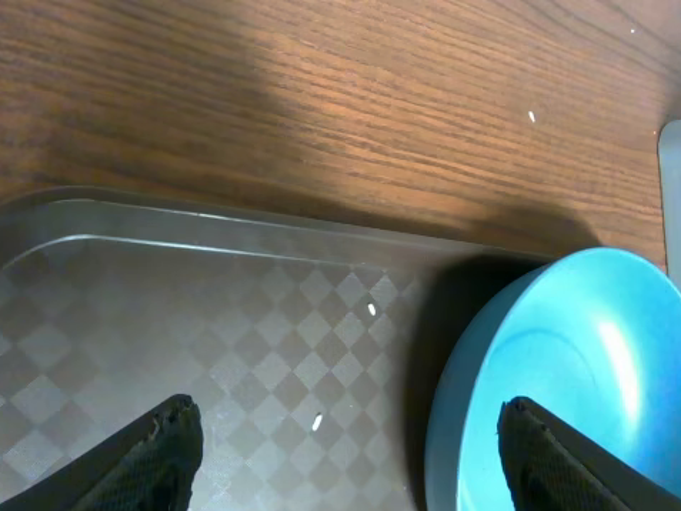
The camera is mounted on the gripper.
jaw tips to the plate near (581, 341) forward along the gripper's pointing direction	0.158 metres
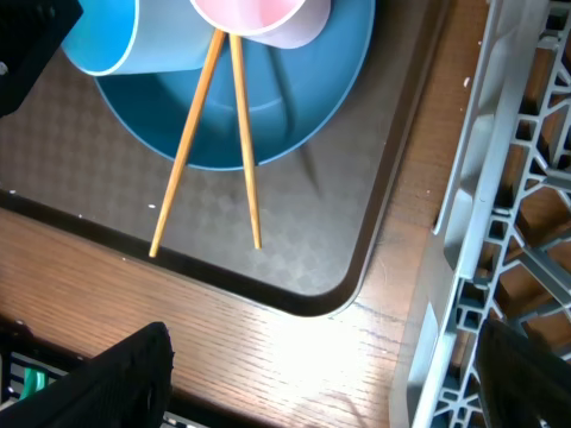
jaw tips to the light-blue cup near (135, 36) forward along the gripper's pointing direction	0.150 metres
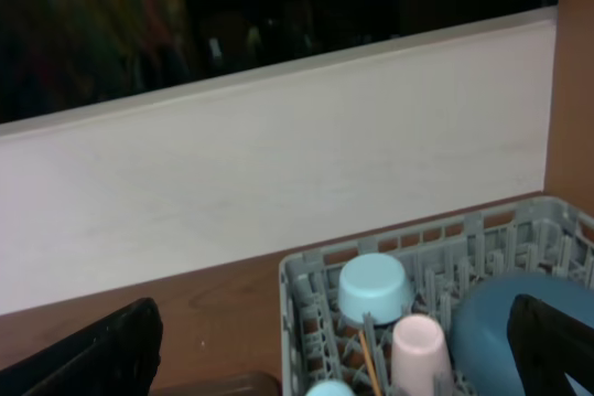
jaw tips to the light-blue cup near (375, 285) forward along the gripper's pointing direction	0.335 metres
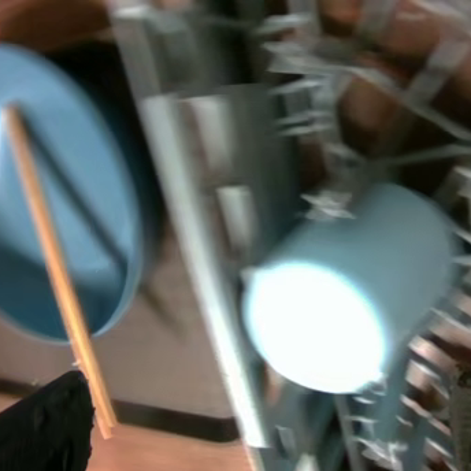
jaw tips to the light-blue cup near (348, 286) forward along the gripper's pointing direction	0.057 metres
